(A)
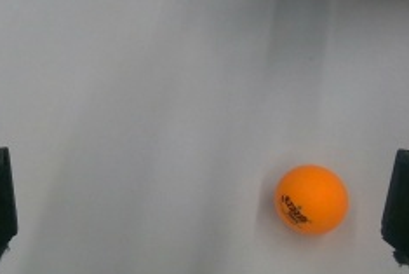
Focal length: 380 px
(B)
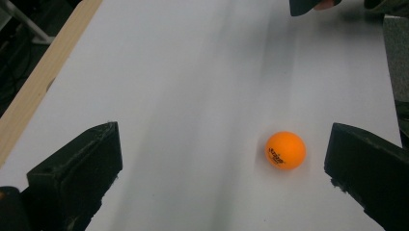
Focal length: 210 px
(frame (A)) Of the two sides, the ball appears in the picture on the right.
